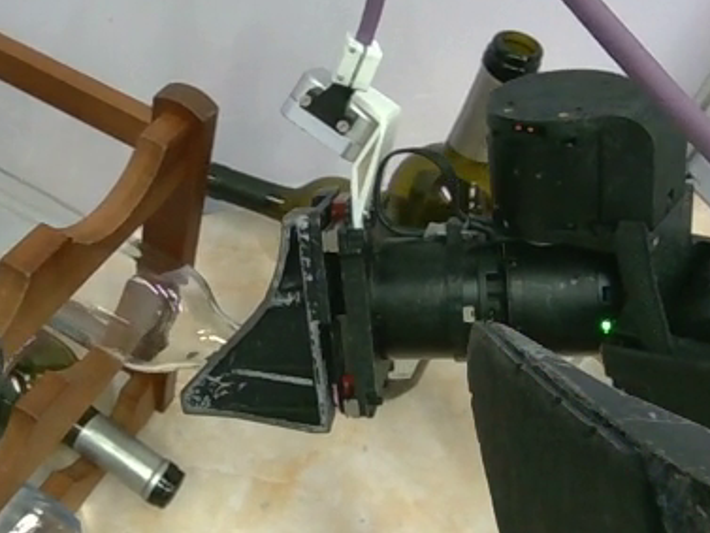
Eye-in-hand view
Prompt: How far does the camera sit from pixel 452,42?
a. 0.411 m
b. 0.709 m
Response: b

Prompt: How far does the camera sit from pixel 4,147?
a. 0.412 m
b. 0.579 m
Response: b

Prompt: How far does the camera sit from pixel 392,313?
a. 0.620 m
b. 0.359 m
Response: b

